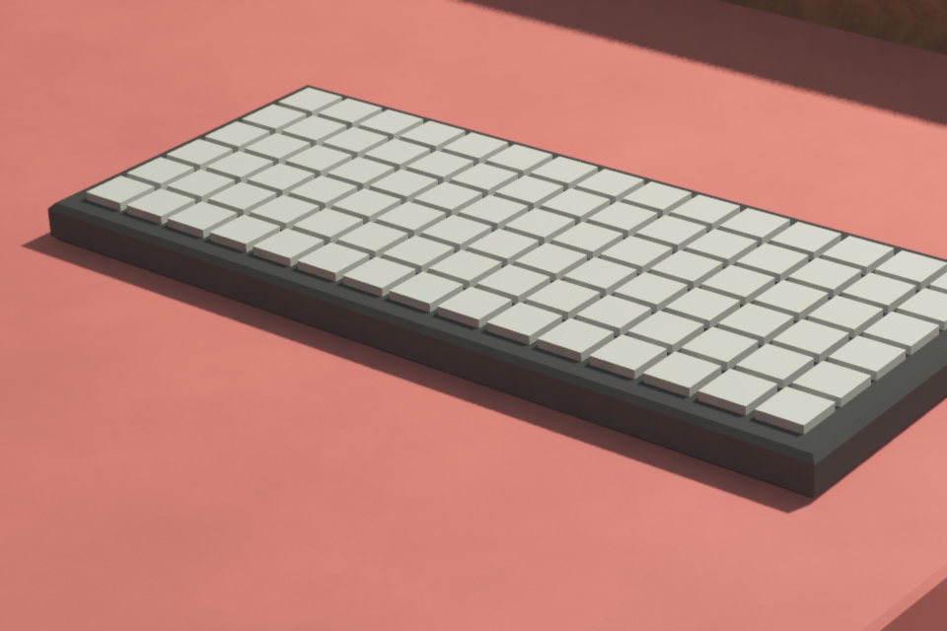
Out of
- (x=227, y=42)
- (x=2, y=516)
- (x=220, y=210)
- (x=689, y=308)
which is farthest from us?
(x=227, y=42)

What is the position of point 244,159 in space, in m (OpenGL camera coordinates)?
(-0.078, 0.053, -0.914)

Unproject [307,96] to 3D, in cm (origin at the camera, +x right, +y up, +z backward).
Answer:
(-6.0, 7.9, -96.3)

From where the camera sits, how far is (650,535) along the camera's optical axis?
28.20 inches

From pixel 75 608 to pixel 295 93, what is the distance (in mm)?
322

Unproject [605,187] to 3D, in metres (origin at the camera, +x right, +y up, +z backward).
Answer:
(0.043, 0.042, -0.880)

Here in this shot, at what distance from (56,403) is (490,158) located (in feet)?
0.614

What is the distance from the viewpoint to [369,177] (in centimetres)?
89.5

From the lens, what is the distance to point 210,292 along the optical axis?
33.89 inches

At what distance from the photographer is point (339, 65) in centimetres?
103.6

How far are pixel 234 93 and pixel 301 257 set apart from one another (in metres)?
0.185

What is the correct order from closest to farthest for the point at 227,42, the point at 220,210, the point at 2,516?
the point at 2,516 → the point at 220,210 → the point at 227,42

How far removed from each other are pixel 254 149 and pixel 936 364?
10.54 inches

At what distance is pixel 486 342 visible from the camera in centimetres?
79.1

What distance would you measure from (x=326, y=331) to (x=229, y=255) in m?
0.044

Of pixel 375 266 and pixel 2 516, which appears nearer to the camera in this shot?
pixel 2 516

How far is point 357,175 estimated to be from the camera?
0.897 meters

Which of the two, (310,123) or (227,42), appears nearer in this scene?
(310,123)

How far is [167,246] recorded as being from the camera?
0.864 metres

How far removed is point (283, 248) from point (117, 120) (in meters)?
0.171

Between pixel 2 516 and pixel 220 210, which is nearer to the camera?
pixel 2 516

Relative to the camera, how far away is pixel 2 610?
69.6 centimetres

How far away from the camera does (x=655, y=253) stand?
83.4 cm
